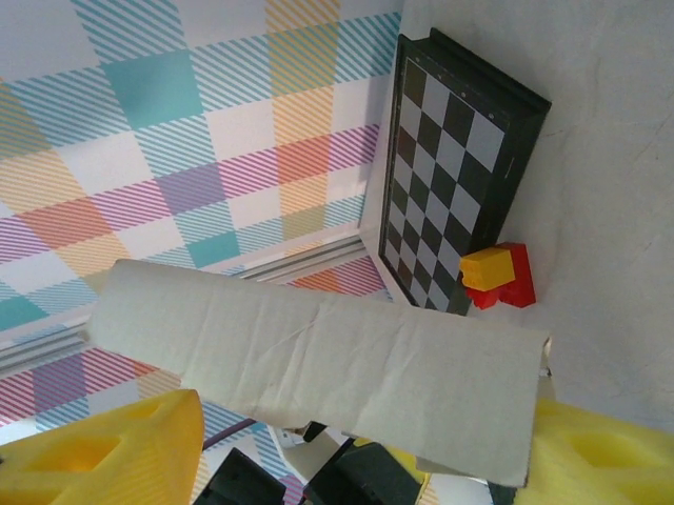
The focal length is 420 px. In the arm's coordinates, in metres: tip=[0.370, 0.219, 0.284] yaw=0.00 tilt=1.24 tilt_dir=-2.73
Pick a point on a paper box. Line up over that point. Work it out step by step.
Paper box: pixel (434, 384)
Spot straight below the gripper: right of the picture
Error right in the picture ~ 0.009 m, after correcting for the viewing angle (in raw pixels, the point is left of the landing spot)
Error up in the picture ~ 0.020 m
Picture right, in the arm's axes = (cos(yaw), sin(yaw)) = (cos(0.00), sin(0.00)) = (1.000, 0.000)
Picture up, in the arm's axes = (-sin(yaw), cos(yaw)) = (0.000, 1.000)
Move = error right * picture right + error up * picture up = 0.009 * (1.000, 0.000) + 0.020 * (0.000, 1.000) = (0.009, 0.020) m
New position = tip + move = (0.370, 0.219) + (0.009, 0.020) = (0.379, 0.239) m
Length of the move = sqrt(0.009**2 + 0.020**2) = 0.022 m
Lined up already (within 0.02 m)? 0.022 >= 0.02, so no
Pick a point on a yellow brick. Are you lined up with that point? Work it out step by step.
Yellow brick: pixel (488, 270)
Spot straight below the gripper: right of the picture
Error right in the picture ~ -0.155 m
Error up in the picture ~ -0.223 m
Picture right, in the arm's axes = (cos(yaw), sin(yaw)) = (cos(0.00), sin(0.00)) = (1.000, 0.000)
Picture up, in the arm's axes = (-sin(yaw), cos(yaw)) = (0.000, 1.000)
Move = error right * picture right + error up * picture up = -0.155 * (1.000, 0.000) + (-0.223) * (0.000, 1.000) = (-0.155, -0.223) m
New position = tip + move = (0.370, 0.219) + (-0.155, -0.223) = (0.215, -0.004) m
Length of the move = sqrt((-0.155)**2 + (-0.223)**2) = 0.272 m
Lined up (within 0.02 m)? 0.272 >= 0.02, so no
